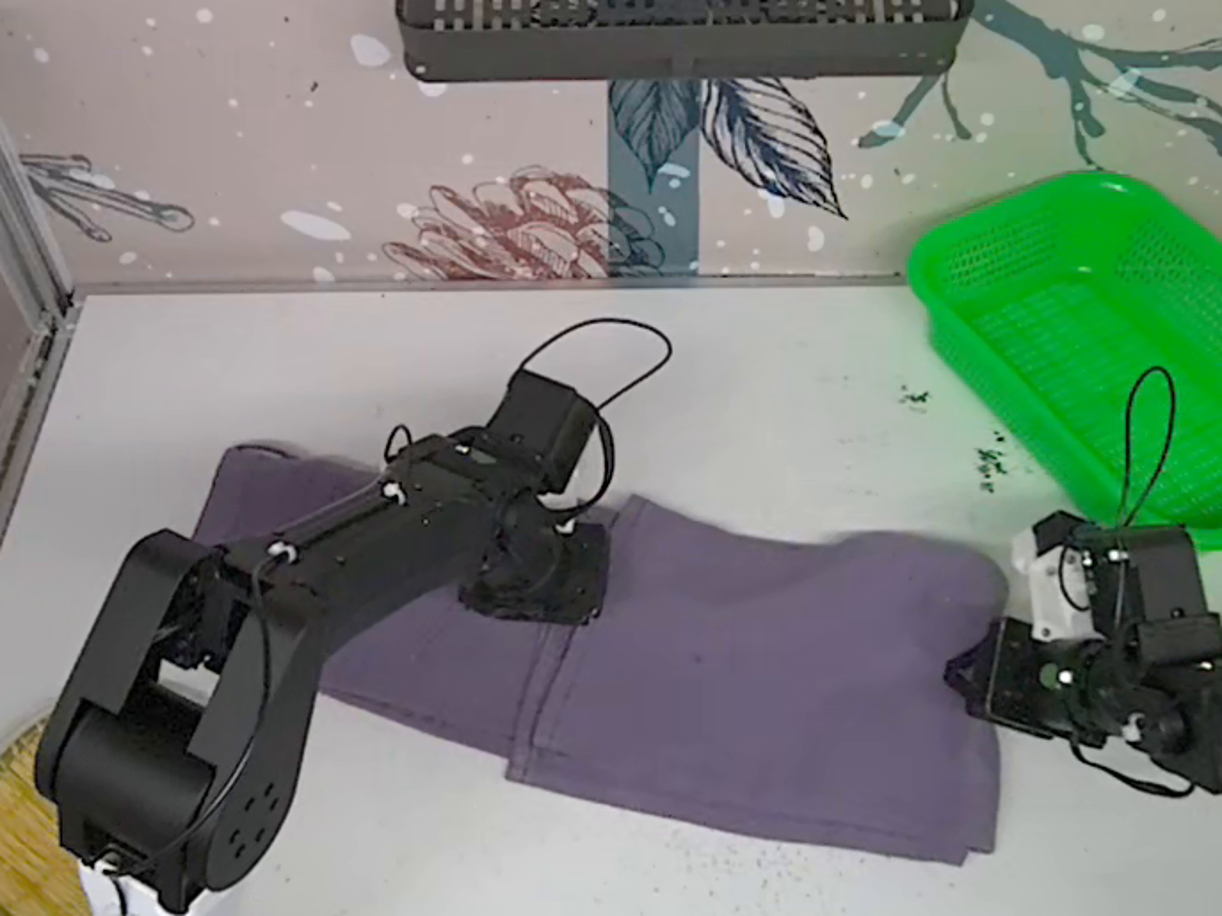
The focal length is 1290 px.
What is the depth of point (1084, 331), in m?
1.201
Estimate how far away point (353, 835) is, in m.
0.903
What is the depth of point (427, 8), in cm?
97.0
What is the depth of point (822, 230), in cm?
126.4
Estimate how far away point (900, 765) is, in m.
0.892
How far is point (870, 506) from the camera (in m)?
1.079
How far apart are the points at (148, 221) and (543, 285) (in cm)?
38.9
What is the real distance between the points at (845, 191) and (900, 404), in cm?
22.2
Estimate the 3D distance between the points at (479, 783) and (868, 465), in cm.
42.4
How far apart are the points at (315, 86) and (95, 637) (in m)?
0.707
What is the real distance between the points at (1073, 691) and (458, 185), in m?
0.711
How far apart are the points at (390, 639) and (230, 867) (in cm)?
43.4
